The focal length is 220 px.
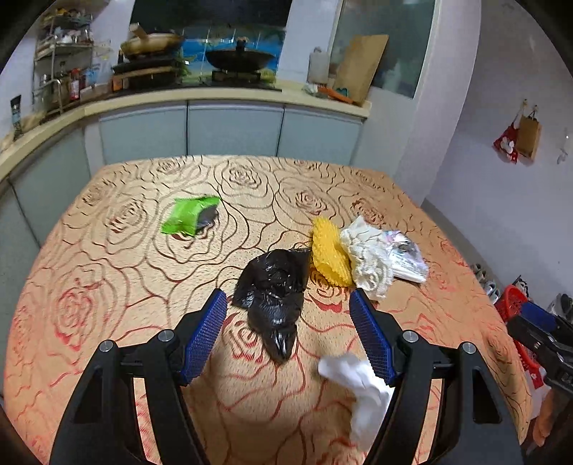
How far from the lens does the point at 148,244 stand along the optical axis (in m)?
0.210

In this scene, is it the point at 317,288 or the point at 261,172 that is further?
the point at 261,172

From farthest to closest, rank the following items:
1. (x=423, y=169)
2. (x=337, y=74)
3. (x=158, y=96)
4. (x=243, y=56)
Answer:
(x=337, y=74)
(x=423, y=169)
(x=243, y=56)
(x=158, y=96)

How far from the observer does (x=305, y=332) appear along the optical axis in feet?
0.569

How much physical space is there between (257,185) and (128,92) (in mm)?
804

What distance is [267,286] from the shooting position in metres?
0.161

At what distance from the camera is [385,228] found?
31.4 centimetres

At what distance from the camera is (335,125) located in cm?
84.3

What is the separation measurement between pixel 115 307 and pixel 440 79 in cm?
103.3

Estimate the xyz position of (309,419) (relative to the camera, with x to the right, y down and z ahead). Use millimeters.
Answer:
(16, 130, 117)

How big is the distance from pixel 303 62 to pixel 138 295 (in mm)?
1447

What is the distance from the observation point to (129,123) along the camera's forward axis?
1.860 ft

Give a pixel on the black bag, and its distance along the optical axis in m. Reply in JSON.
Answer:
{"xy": [274, 295], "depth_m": 0.159}

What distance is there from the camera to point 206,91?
0.609 meters

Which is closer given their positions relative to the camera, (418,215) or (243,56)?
(418,215)

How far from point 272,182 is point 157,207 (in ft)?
0.601

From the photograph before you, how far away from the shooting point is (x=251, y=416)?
0.114 metres

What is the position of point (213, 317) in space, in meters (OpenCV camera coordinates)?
(-0.035, 0.038, 0.097)
